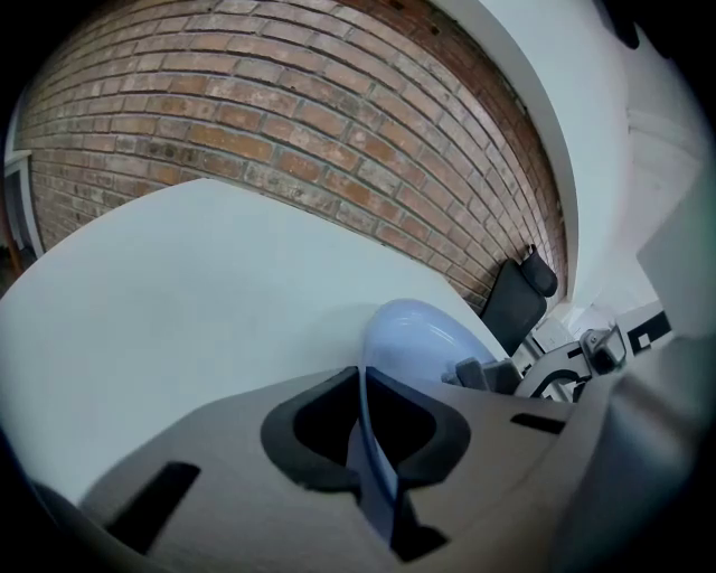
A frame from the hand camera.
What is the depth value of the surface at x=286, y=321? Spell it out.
one hundred forty-nine millimetres
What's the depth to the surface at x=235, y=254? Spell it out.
one hundred seventy-three millimetres
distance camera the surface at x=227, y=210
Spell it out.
two hundred thirty-one millimetres
